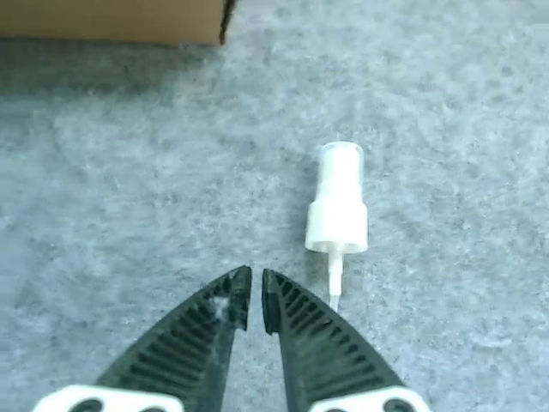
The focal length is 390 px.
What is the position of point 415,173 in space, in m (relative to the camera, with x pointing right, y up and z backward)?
(0.058, 0.014, -0.170)

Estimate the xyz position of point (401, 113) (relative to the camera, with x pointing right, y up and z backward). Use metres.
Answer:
(0.053, 0.042, -0.175)

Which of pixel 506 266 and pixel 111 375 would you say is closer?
pixel 111 375

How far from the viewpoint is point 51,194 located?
133 mm

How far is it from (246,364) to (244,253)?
1.54 inches

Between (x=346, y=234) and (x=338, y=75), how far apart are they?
0.077 metres

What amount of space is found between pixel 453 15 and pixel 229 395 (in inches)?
8.01

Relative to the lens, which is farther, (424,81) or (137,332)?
(424,81)

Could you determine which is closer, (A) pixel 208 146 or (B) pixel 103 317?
(B) pixel 103 317

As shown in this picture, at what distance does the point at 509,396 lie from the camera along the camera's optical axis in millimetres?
159

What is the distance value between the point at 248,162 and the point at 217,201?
0.78 inches

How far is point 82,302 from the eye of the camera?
0.423ft

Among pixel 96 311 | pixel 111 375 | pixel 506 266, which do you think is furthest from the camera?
pixel 506 266

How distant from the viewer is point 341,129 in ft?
0.545

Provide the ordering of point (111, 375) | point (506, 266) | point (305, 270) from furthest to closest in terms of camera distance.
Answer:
1. point (506, 266)
2. point (305, 270)
3. point (111, 375)

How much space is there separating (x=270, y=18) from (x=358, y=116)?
0.058m

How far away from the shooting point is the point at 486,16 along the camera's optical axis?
20.3cm

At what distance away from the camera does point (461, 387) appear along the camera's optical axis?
0.507 feet

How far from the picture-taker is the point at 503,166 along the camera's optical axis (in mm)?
181

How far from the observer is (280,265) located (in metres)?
0.148

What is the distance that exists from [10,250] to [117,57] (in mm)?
80

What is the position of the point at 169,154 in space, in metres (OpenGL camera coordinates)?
(-0.043, 0.019, -0.146)

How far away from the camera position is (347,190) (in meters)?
0.143
